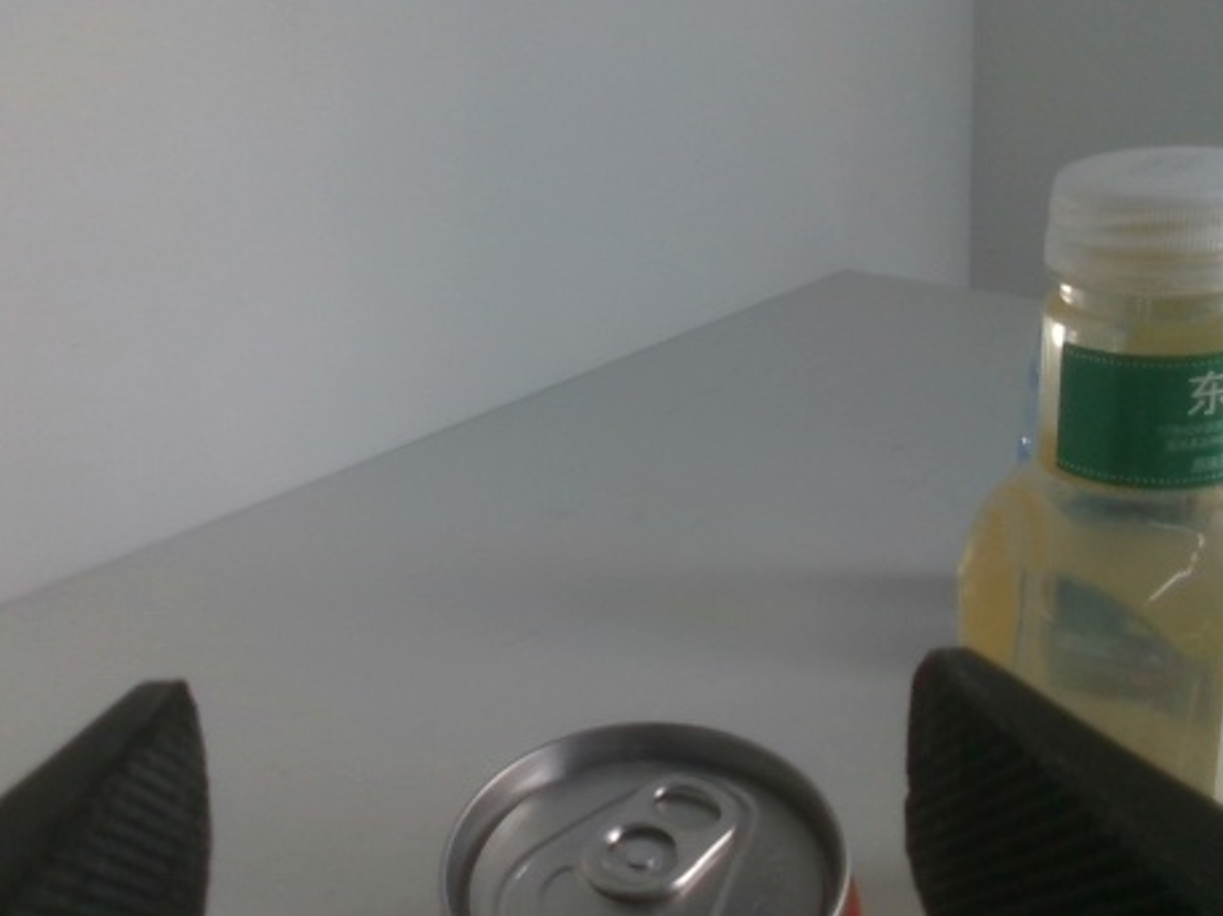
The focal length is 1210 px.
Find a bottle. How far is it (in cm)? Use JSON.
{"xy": [1144, 564], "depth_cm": 23.9}
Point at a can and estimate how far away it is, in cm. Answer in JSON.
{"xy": [650, 821], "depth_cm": 16.7}
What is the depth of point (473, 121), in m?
0.67
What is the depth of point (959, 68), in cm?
90.5
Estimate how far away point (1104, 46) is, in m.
0.84
